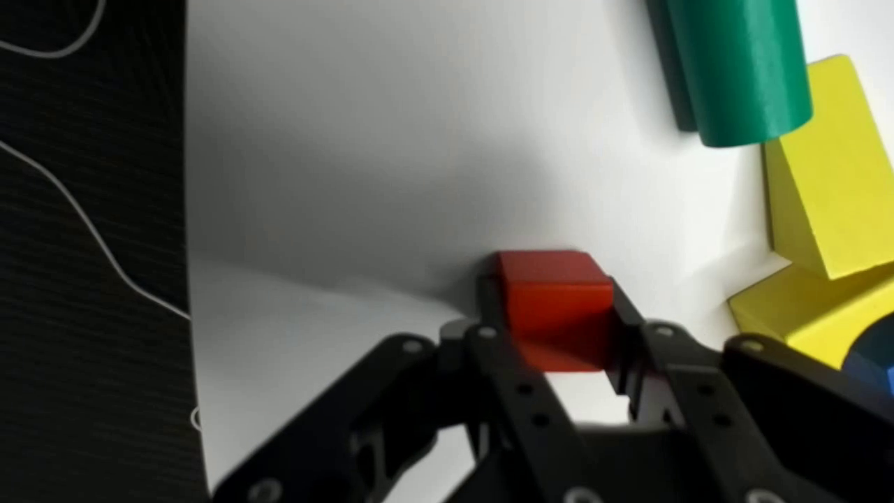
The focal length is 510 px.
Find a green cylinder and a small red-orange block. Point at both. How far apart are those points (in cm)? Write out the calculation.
Green cylinder: pixel (744, 70), depth ≈ 14.3 cm
Small red-orange block: pixel (558, 315), depth ≈ 15.0 cm
Offset in the image plane ≈ 8.5 cm
Depth offset = 15.0 − 14.3 = 0.7 cm
Total distance = √(offset in the image plane² + depth offset²) = √(8.5² + 0.7²) = 8.5 cm
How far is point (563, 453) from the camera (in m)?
0.079
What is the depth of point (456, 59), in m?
0.156
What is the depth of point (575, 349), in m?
0.153
